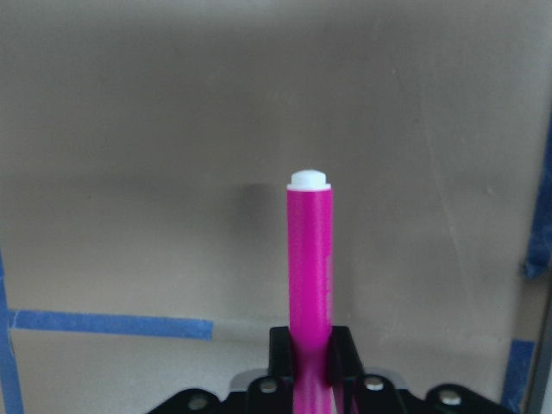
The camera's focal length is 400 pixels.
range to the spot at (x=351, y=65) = 15 cm.
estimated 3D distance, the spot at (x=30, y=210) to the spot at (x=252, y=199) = 10 cm.
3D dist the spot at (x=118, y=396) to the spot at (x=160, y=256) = 8 cm.
